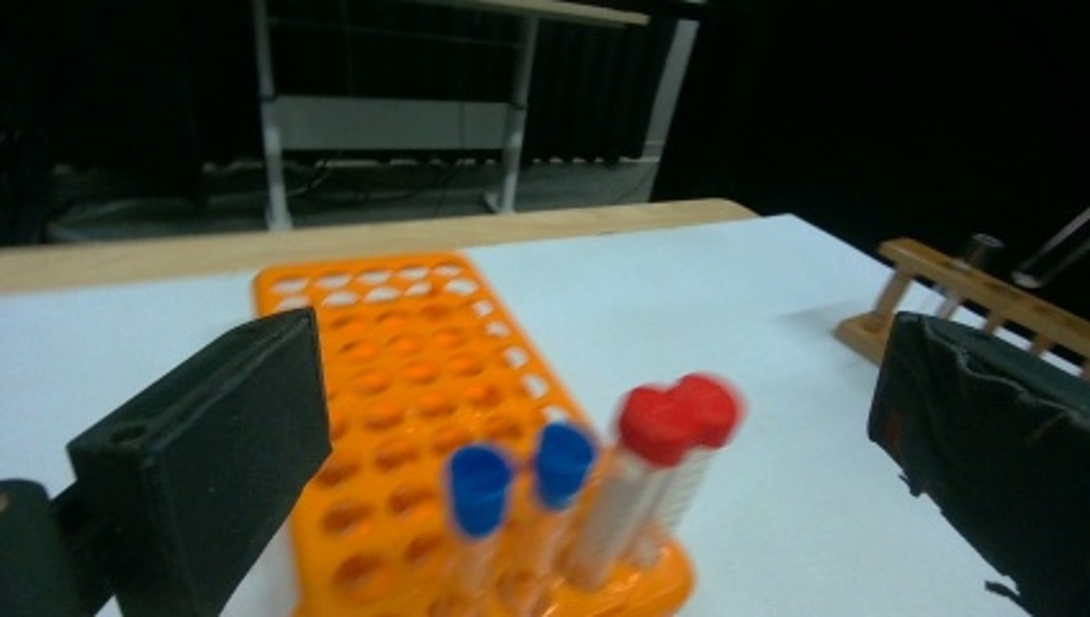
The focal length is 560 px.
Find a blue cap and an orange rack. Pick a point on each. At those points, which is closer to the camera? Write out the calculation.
Blue cap: at (566, 448), depth ≈ 14.0 cm
Orange rack: at (440, 381), depth ≈ 25.5 cm
Compare the depths: 14.0 < 25.5
Answer: blue cap
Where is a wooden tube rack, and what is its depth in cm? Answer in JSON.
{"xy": [1057, 327], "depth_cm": 32.9}
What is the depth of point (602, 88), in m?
2.424
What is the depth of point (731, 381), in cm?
37.4
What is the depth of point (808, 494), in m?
0.300
